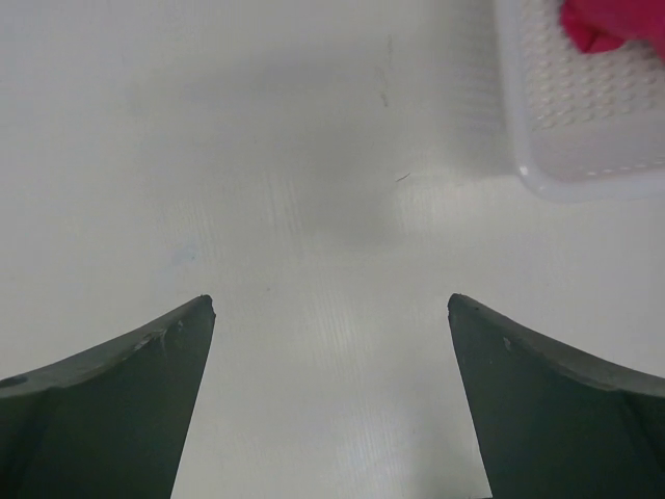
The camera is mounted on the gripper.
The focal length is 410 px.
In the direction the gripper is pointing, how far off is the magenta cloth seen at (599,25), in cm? 23.8 centimetres
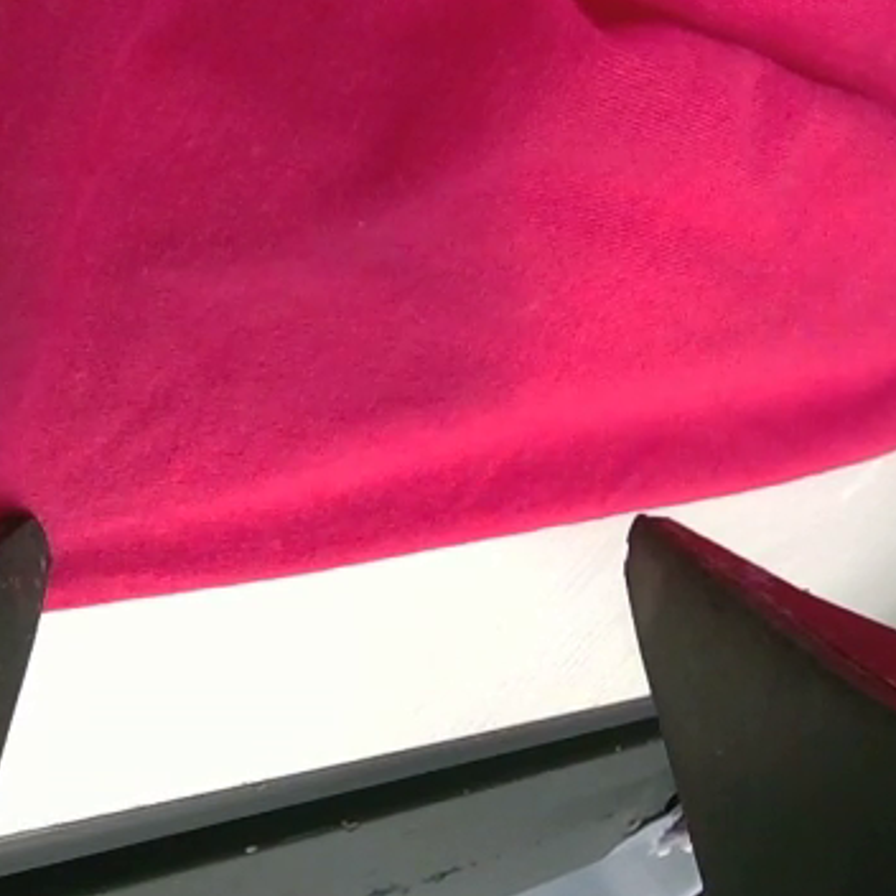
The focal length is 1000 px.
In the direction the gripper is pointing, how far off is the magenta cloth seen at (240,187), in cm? 1.5 centimetres
